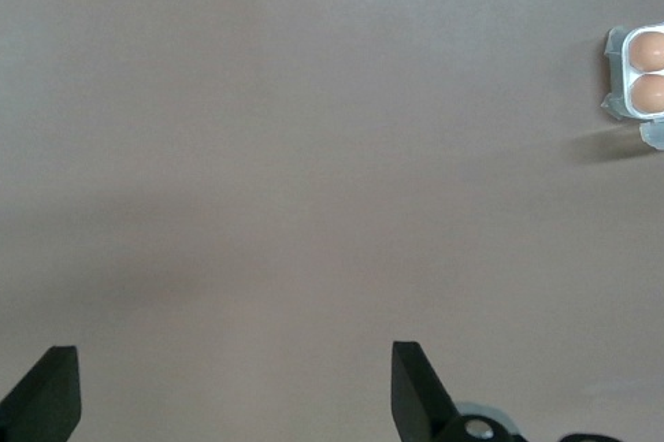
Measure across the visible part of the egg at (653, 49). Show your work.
Actual size ≈ 3.9 cm
Edge pixels: (653, 32), (653, 70)
Size in pixels = 70 - 32 = 38 px
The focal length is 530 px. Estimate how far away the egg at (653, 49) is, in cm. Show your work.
Distance from the camera = focal length · actual size / size in pixels = 530 · 3.9 / 38 = 54.4 cm
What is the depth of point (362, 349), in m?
0.63
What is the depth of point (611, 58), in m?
0.58
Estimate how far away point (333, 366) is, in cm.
63.5
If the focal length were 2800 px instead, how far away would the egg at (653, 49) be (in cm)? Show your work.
Distance from the camera = focal length · actual size / size in pixels = 2800 · 3.9 / 38 = 287.4 cm
